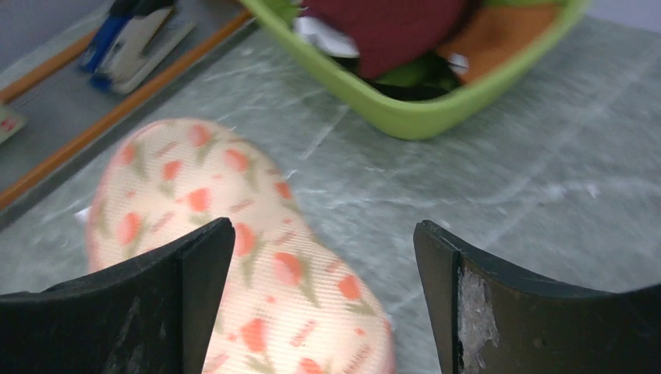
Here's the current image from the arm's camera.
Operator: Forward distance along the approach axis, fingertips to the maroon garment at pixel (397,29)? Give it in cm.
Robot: 26.5 cm in the pointing direction.
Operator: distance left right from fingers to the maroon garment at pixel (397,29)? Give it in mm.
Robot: Looks like 68 mm to the right.
